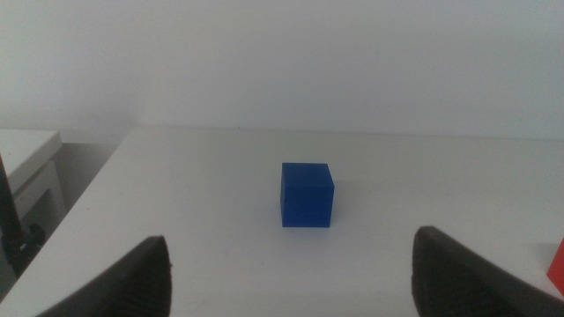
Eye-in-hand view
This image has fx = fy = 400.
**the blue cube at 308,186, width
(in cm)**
About 5.2cm across.

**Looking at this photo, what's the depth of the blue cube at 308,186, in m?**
0.388m or so.

